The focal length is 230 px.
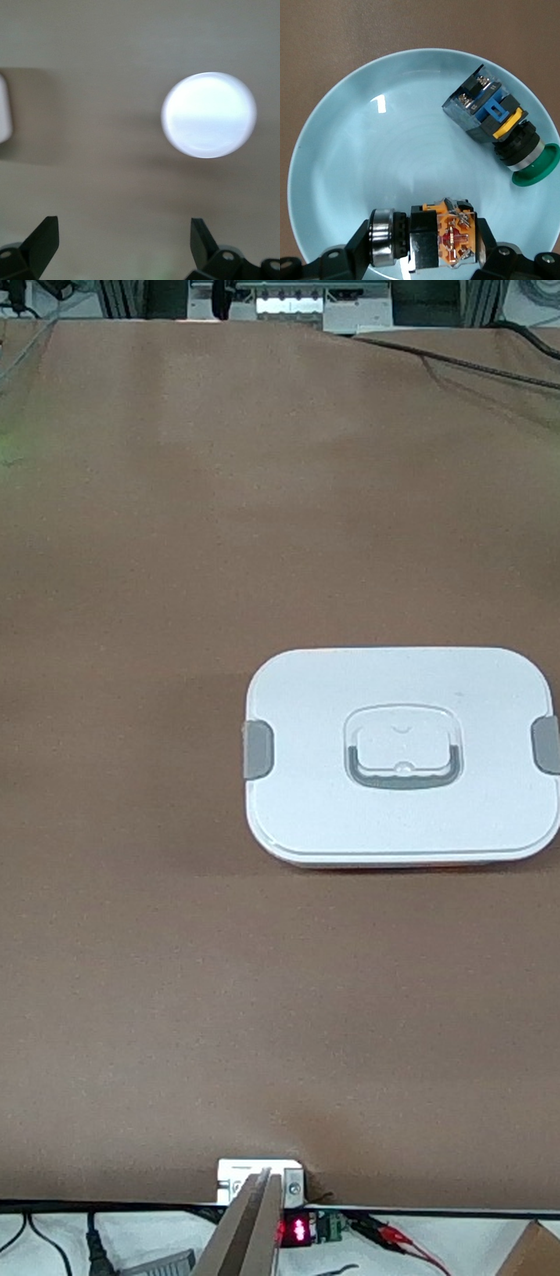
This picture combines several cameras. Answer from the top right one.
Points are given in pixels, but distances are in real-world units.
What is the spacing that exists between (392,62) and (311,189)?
0.328 ft

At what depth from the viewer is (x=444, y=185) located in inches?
6.49

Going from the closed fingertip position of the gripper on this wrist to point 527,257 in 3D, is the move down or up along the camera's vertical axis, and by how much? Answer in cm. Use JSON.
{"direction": "down", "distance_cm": 2.1}

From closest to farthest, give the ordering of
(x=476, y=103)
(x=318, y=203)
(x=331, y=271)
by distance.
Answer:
(x=331, y=271), (x=476, y=103), (x=318, y=203)

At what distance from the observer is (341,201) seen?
0.162m

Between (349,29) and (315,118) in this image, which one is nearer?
(315,118)

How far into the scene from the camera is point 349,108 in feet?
0.526

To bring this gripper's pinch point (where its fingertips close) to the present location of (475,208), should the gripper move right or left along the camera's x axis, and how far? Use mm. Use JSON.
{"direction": "right", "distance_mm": 37}

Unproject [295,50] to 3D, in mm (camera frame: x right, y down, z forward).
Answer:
(-88, -64, 169)

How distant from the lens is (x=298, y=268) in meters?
0.108

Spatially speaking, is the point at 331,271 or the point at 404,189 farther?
the point at 404,189

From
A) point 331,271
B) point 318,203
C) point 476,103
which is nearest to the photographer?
point 331,271

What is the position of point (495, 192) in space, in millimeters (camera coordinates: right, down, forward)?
(57, 39, 165)

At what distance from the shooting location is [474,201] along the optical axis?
16.5cm

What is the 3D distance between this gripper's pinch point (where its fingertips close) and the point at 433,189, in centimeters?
2.8

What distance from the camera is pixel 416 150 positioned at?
16.5 centimetres

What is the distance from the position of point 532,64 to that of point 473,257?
0.147 metres

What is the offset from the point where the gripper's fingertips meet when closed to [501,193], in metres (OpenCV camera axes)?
(0.057, -0.023, 0.001)

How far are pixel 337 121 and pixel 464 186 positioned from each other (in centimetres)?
10.1

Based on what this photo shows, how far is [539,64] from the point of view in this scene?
17.0cm

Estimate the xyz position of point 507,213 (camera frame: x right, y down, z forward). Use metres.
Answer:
(0.066, 0.055, 0.164)

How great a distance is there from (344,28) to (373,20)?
0.070ft

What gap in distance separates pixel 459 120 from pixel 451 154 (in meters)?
0.027

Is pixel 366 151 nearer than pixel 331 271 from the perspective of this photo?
No

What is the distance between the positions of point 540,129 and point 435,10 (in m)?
0.118

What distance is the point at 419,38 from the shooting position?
17.0 cm

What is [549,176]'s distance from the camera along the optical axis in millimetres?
157
